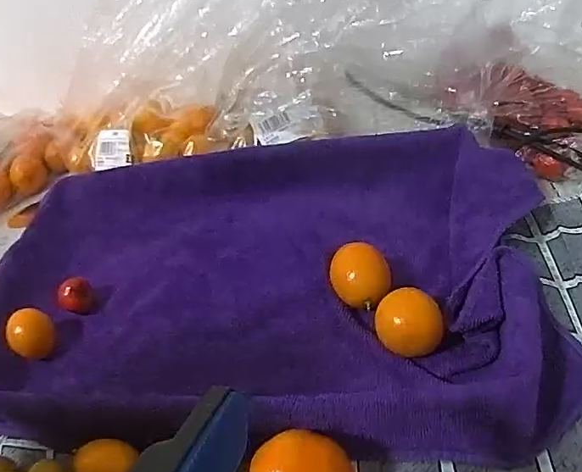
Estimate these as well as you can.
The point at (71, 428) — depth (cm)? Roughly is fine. 24cm
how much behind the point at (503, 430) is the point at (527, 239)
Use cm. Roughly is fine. 10cm
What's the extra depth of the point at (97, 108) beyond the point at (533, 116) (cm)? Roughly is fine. 10cm
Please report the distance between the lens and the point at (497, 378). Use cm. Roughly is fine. 21cm
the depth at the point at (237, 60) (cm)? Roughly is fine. 41cm
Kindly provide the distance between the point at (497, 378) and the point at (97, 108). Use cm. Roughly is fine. 40cm
